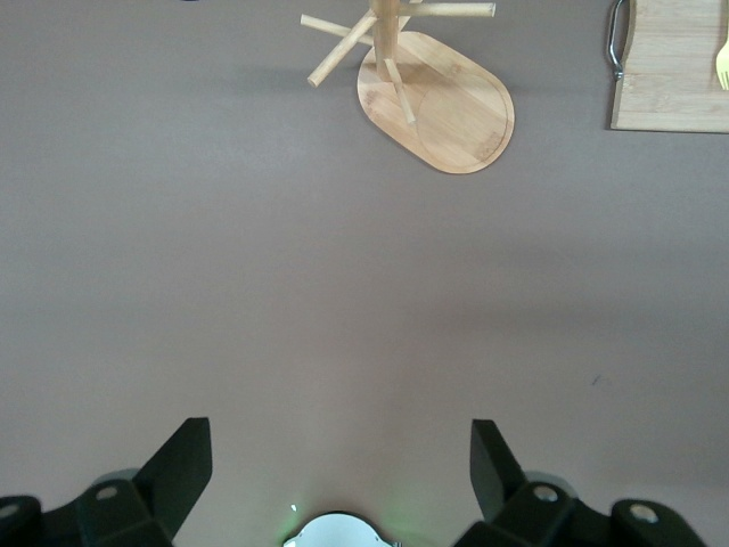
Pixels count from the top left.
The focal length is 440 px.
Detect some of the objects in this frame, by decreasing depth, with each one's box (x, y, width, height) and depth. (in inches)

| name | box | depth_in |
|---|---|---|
| wooden mug rack | [301, 0, 213, 173] | 22.8 |
| wooden cutting board | [612, 0, 117, 132] | 21.9 |

